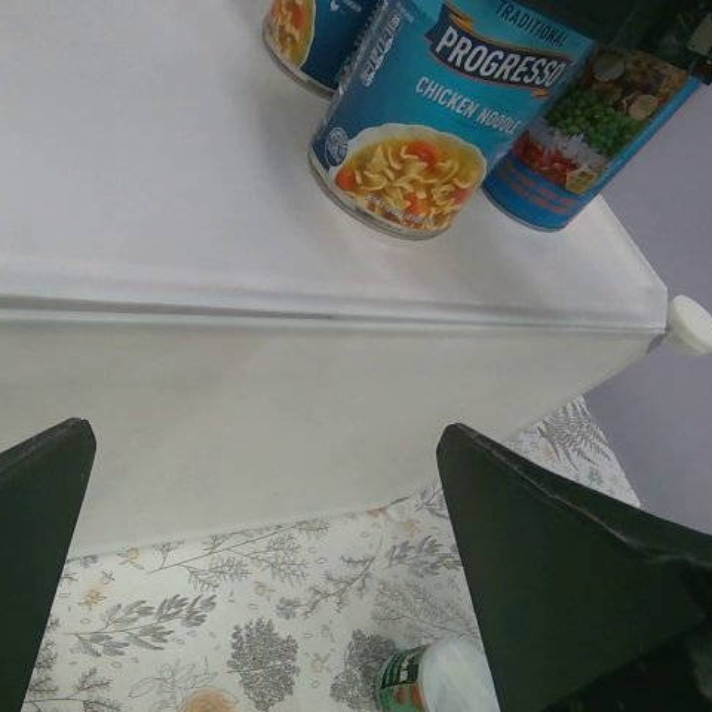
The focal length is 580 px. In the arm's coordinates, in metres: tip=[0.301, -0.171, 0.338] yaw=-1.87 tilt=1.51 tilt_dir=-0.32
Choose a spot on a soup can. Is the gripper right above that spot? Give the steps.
Soup can: at (445, 82)
Spot straight below the gripper: (68, 650)
Gap right in the picture: about 0.057 m
Gap up in the picture: about 0.145 m
Picture right, in the arm's axes = (cos(yaw), sin(yaw)) = (cos(-1.87), sin(-1.87)) = (-0.295, -0.956)
Picture up, in the arm's axes = (-sin(yaw), cos(yaw)) = (0.956, -0.295)
Move = gap right * picture right + gap up * picture up = 0.057 * (-0.295, -0.956) + 0.145 * (0.956, -0.295) = (0.122, -0.097) m
Target = tip + move = (0.301, -0.171) + (0.122, -0.097) = (0.423, -0.268) m
Length of the move = sqrt(0.122^2 + (-0.097)^2) = 0.156 m
Lined up (within 0.02 m)? 0.156 >= 0.02, so no
